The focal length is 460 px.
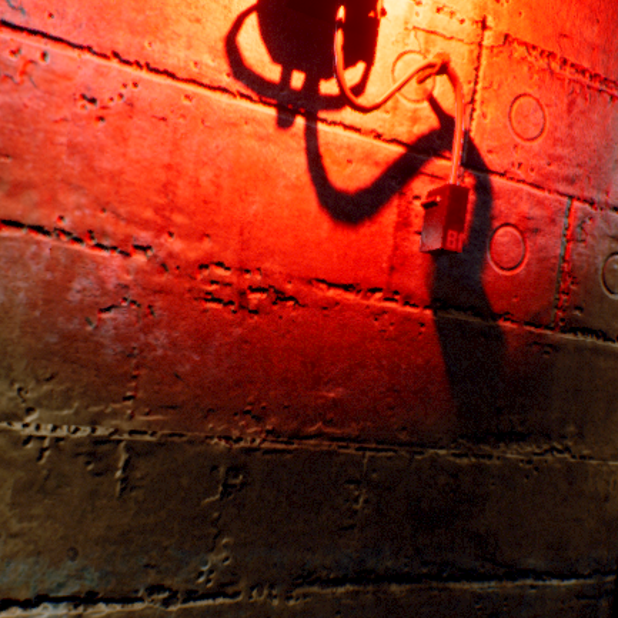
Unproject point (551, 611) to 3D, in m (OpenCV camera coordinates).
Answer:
(0.63, 0.79, 1.22)

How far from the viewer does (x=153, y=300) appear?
2.77 ft

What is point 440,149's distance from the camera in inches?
42.7

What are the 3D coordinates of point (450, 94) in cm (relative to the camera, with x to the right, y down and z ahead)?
(32, -49, 109)

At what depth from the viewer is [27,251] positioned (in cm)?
76

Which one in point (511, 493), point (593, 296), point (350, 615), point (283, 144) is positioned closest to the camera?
point (283, 144)

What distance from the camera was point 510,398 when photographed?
116 centimetres

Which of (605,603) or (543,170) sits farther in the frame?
(605,603)

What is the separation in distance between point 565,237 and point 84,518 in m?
1.28

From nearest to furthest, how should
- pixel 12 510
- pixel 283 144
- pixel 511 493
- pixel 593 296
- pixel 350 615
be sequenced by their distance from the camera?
pixel 12 510 → pixel 283 144 → pixel 350 615 → pixel 511 493 → pixel 593 296

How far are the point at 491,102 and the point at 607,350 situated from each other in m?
0.72

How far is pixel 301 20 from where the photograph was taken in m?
0.95

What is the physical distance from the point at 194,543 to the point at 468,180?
3.27 ft

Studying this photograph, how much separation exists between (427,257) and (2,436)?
926 mm

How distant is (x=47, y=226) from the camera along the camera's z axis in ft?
2.55

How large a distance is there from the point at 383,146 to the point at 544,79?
0.50 m

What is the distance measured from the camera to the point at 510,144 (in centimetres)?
116

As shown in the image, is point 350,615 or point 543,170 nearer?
point 350,615

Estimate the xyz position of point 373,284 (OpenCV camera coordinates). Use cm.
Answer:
(14, -5, 102)

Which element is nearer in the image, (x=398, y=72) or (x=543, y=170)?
(x=398, y=72)

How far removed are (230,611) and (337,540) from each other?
0.26 metres

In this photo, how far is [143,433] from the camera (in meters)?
0.84

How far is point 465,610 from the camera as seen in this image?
1119 millimetres
